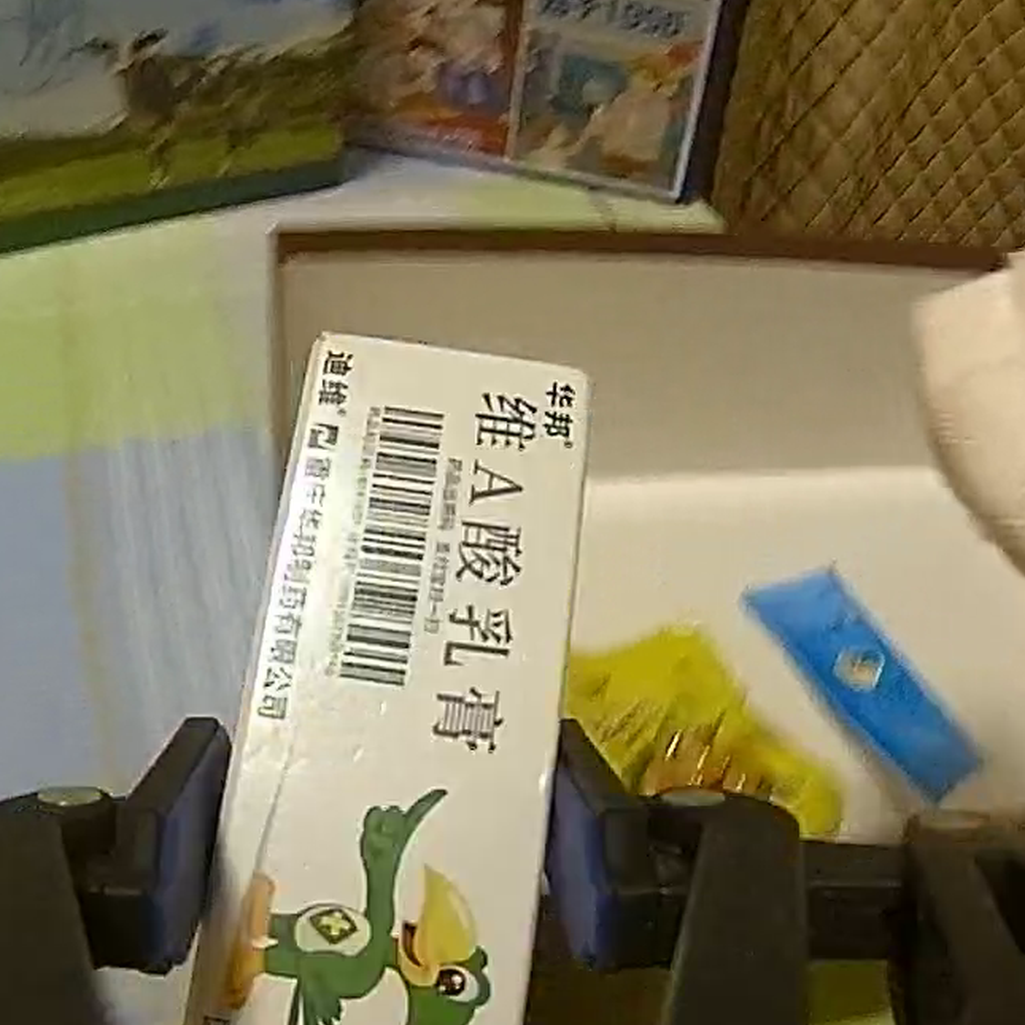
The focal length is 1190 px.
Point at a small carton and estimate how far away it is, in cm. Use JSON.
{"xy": [386, 804], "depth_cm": 13.3}
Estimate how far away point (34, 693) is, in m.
0.386
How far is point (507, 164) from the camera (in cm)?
67.0
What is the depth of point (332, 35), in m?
0.581
